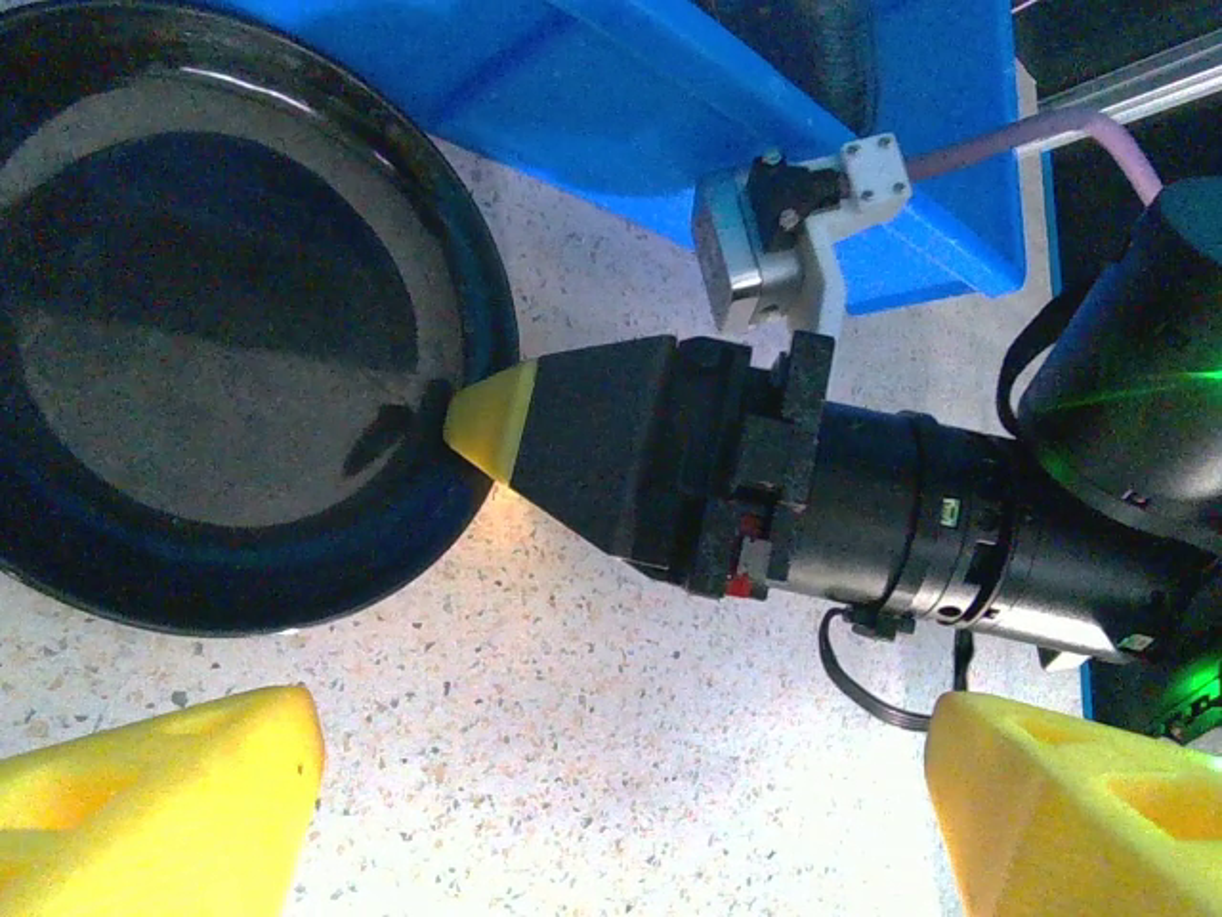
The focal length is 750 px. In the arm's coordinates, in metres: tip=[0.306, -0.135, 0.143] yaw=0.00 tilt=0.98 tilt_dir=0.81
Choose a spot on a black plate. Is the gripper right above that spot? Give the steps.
Black plate: at (252, 277)
Where the gripper would land: (247, 656)
Error right in the picture ≈ -0.009 m
Error up in the picture ≈ 0.096 m
Picture right, in the arm's axes = (cos(yaw), sin(yaw)) = (cos(0.00), sin(0.00)) = (1.000, 0.000)
Picture up, in the arm's axes = (-sin(yaw), cos(yaw)) = (0.000, 1.000)
Move = error right · picture right + error up · picture up = -0.009 · (1.000, 0.000) + 0.096 · (0.000, 1.000) = (-0.009, 0.096) m
New position = tip + move = (0.306, -0.135) + (-0.009, 0.096) = (0.297, -0.039) m
Length of the move = √((-0.009)² + 0.096²) = 0.096 m
Lined up (within 0.02 m)? 0.096 ≥ 0.02, so no
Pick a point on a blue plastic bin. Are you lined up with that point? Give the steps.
Blue plastic bin: at (621, 100)
Where the gripper would land: (247, 656)
Error right in the picture ≈ 0.063 m
Error up in the picture ≈ 0.153 m
Picture right, in the arm's axes = (cos(yaw), sin(yaw)) = (cos(0.00), sin(0.00)) = (1.000, 0.000)
Picture up, in the arm's axes = (-sin(yaw), cos(yaw)) = (0.000, 1.000)
Move = error right · picture right + error up · picture up = 0.063 · (1.000, 0.000) + 0.153 · (0.000, 1.000) = (0.063, 0.153) m
New position = tip + move = (0.306, -0.135) + (0.063, 0.153) = (0.369, 0.018) m
Length of the move = √(0.063² + 0.153²) = 0.165 m
Lined up (within 0.02 m)? 0.165 ≥ 0.02, so no
